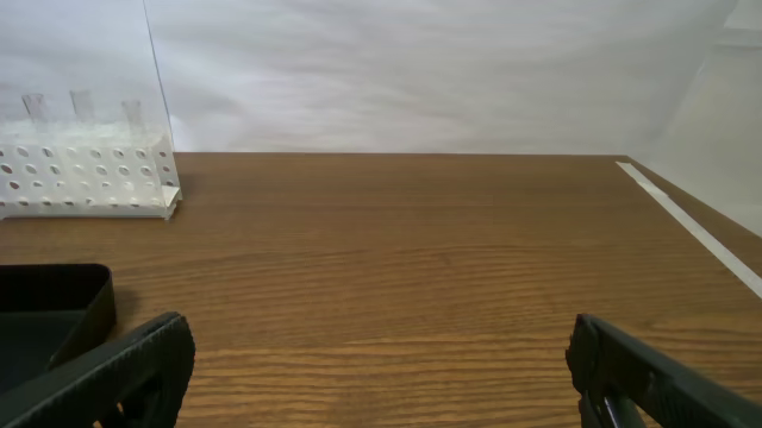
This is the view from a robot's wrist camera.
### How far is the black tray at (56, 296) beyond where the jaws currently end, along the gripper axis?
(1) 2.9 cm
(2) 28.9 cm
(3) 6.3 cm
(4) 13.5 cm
(4) 13.5 cm

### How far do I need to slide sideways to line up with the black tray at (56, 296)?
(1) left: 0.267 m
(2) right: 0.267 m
(1) left: 0.267 m

